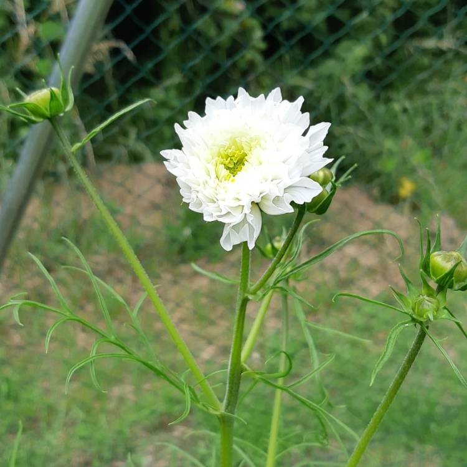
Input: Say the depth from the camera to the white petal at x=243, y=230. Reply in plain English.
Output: The depth is 0.377 m.
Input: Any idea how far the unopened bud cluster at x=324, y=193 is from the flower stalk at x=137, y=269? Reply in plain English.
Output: Close to 0.080 m.
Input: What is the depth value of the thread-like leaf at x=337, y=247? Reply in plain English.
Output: Around 0.390 m.
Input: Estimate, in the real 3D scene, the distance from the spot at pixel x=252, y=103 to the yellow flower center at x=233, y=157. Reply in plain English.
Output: About 0.023 m apart.
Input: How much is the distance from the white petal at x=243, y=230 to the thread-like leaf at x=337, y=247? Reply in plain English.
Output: I'd say 0.038 m.
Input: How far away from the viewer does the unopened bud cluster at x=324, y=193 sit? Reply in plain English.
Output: Maybe 0.390 m.
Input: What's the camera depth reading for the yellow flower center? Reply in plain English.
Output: Depth: 0.394 m.
